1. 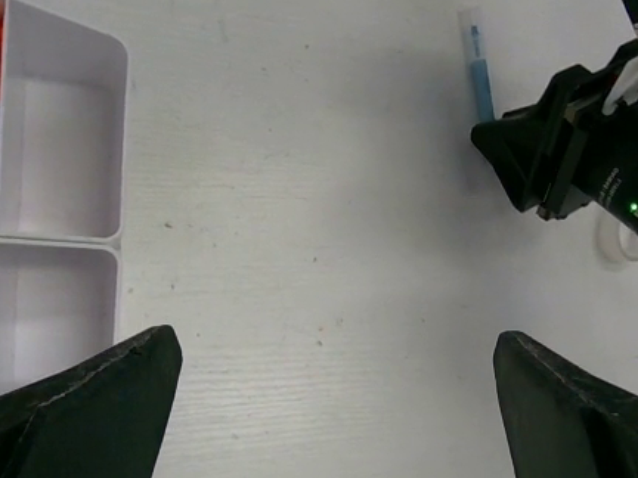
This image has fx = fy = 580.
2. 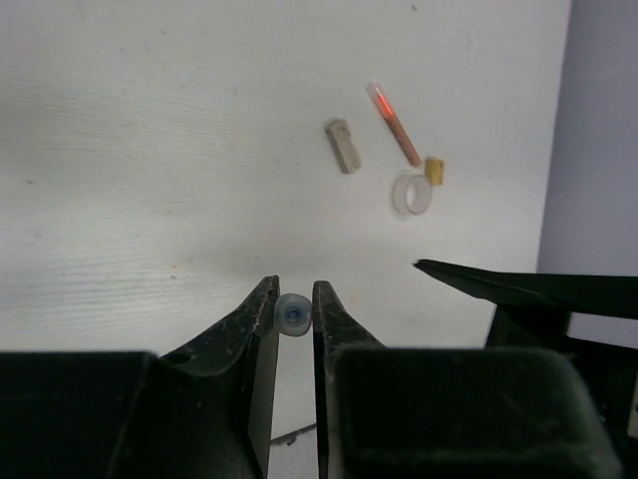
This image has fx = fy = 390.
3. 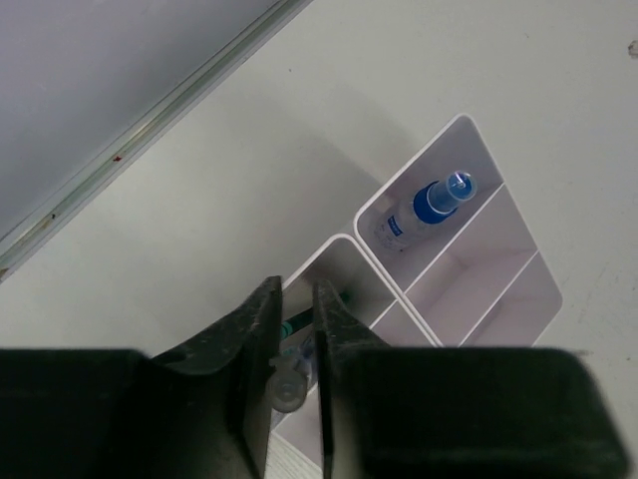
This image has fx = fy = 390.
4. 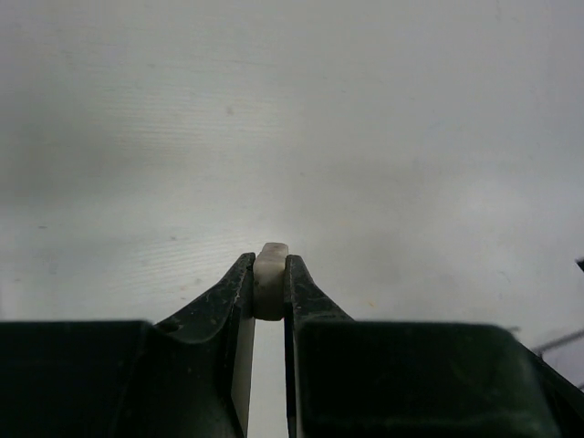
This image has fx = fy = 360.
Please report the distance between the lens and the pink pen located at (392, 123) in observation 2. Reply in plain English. It's 44.5 centimetres away.
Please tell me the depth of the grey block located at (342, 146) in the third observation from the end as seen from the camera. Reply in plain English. That's 40.1 centimetres.
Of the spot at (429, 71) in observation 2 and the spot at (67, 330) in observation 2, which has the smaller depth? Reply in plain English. Going with the spot at (67, 330) in observation 2.
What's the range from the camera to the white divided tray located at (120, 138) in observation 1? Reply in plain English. Depth: 29.1 centimetres.
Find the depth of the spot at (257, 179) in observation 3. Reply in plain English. About 33.4 centimetres from the camera.
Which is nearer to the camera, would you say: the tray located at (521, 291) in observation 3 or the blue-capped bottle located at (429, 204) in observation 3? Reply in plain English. The blue-capped bottle is closer.
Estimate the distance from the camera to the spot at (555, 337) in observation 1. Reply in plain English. Roughly 46.3 centimetres from the viewpoint.
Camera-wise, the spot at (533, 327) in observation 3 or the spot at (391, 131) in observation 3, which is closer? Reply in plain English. The closer one is the spot at (533, 327) in observation 3.
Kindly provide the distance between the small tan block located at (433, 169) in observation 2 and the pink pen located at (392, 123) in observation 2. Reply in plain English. roughly 8.8 centimetres
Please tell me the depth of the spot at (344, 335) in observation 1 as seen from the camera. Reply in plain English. That's 39.1 centimetres.
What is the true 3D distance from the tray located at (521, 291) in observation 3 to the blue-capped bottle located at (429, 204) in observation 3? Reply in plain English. The distance is about 13.4 centimetres.
